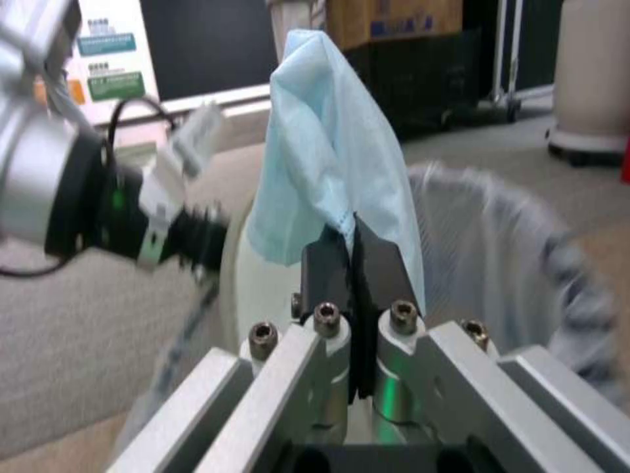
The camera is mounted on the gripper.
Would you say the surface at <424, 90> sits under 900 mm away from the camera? No.
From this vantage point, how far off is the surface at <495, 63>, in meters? About 1.806 m.
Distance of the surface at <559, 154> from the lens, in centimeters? About 127.6 cm.
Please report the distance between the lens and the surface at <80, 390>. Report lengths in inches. About 25.0 in.
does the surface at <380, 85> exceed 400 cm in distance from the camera No.
